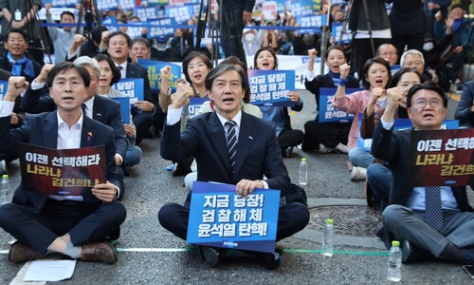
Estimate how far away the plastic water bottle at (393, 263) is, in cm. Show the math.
Edge pixels: (397, 240), (393, 281)
Physical size ≈ 26.9 cm
Size in pixels = √((397 − 393)² + (281 − 240)²) = 41 px
Focal length ≈ 700 px
Depth = focal length × physical size / size in pixels = 700 × 26.9 / 41 = 459.3 cm
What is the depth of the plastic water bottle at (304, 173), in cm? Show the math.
Edge pixels: (303, 157), (303, 186)
Physical size ≈ 29.7 cm
Size in pixels = 186 − 157 = 29 px
Depth = focal length × physical size / size in pixels = 700 × 29.7 / 29 = 716.9 cm
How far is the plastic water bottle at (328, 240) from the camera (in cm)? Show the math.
Edge pixels: (328, 218), (327, 256)
Physical size ≈ 27.1 cm
Size in pixels = √((328 − 327)² + (256 − 218)²) = 38 px
Depth = focal length × physical size / size in pixels = 700 × 27.1 / 38 = 499.2 cm
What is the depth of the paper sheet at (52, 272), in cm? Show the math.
Edge pixels: (26, 270), (74, 270)
Physical size ≈ 30.3 cm
Size in pixels = 74 − 26 = 48 px
Depth = focal length × physical size / size in pixels = 700 × 30.3 / 48 = 441.9 cm
